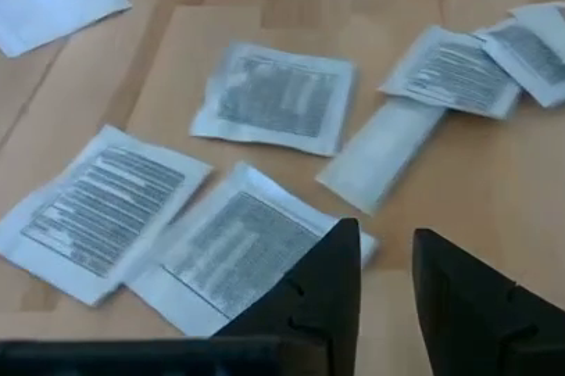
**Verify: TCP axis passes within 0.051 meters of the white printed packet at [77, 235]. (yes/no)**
no

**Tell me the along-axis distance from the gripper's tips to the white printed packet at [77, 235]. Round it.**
around 3 centimeters

